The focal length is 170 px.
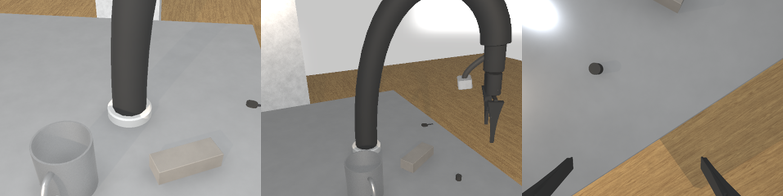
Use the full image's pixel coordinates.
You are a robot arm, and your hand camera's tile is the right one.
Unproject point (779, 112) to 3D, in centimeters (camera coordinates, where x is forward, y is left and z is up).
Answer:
(118.4, -89.1, -10.4)

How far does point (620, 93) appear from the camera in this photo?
0.235 meters

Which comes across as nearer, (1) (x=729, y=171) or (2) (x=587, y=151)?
(2) (x=587, y=151)

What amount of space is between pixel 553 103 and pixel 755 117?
4.232ft

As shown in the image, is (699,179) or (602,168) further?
(699,179)

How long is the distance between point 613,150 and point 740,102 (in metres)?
1.143

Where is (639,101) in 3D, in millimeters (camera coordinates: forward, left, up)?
(237, 18, -5)

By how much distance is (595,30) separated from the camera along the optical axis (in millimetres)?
222

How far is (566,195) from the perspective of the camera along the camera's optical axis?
0.260 metres

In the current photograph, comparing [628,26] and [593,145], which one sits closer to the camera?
[628,26]

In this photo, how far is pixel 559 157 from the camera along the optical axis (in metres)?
0.250

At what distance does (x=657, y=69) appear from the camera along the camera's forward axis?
0.755ft

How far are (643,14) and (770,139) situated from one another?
137.9 cm

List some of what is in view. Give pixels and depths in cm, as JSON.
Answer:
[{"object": "cap", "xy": [596, 68], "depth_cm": 21.7}]

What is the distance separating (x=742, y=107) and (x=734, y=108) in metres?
0.054

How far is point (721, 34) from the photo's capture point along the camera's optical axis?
0.223 metres

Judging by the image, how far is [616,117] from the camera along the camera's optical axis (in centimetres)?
24.1

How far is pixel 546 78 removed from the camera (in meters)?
0.232
